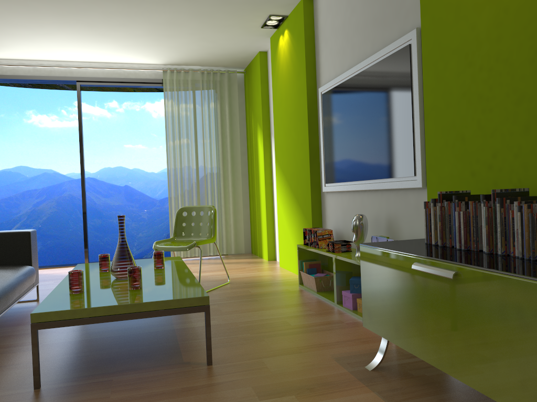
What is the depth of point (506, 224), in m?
1.748
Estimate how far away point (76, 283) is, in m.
2.496
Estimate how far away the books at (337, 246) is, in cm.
356.9
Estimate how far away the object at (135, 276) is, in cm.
258.0
